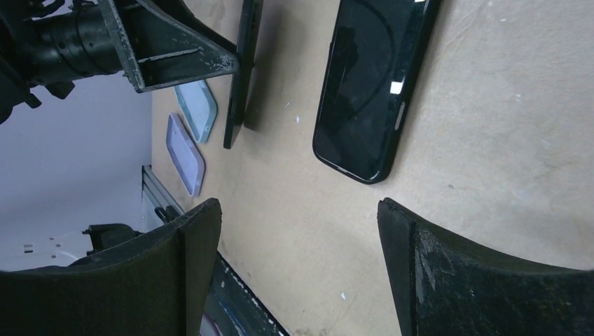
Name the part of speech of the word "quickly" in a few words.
It is an adverb.
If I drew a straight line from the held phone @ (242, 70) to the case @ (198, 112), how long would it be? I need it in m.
0.213 metres
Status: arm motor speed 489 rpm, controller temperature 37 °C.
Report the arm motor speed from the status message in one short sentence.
The arm motor speed is 489 rpm.
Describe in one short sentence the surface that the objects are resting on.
They are on a light tan tabletop.
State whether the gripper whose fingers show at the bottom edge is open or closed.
It is open.
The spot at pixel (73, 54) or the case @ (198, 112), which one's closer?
the spot at pixel (73, 54)
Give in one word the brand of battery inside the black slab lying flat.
Unknown
